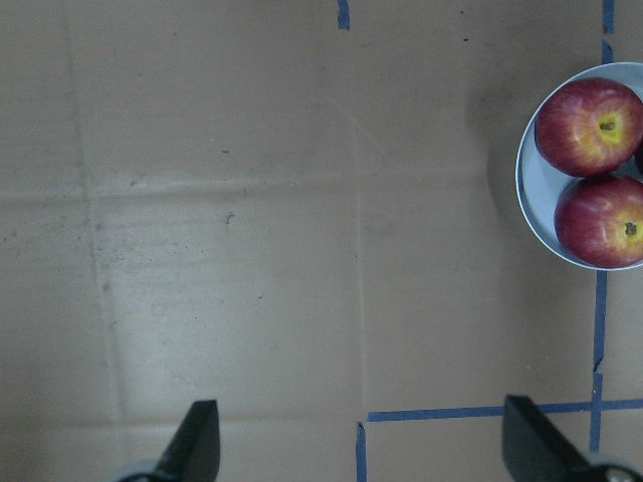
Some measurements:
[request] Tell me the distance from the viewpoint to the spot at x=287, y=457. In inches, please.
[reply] Depth: 18.5 in.
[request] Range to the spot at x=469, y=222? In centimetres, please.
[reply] It's roughly 43.7 cm from the lens.
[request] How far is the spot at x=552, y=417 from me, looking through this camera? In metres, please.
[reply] The spot at x=552, y=417 sits about 0.463 m away.
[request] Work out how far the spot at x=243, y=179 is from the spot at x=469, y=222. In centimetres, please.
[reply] About 21.6 cm apart.
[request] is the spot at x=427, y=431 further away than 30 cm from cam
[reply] yes
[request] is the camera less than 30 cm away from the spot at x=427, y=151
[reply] no
